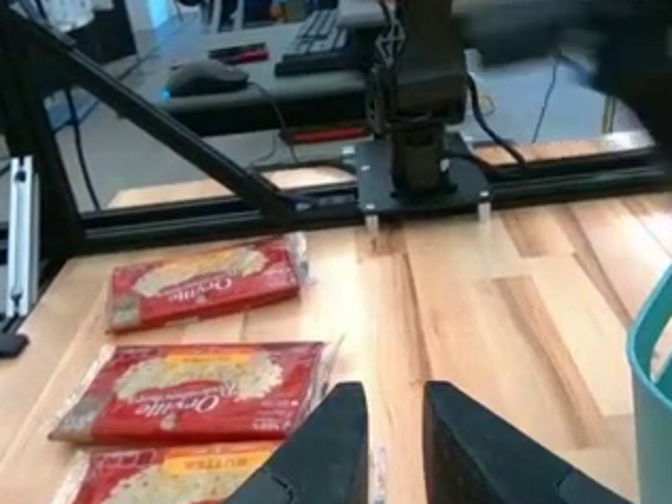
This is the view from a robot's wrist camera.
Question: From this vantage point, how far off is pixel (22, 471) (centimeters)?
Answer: 40.8 cm

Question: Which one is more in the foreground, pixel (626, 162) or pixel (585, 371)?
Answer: Pixel (585, 371)

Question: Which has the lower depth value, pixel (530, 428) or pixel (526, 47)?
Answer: Pixel (526, 47)

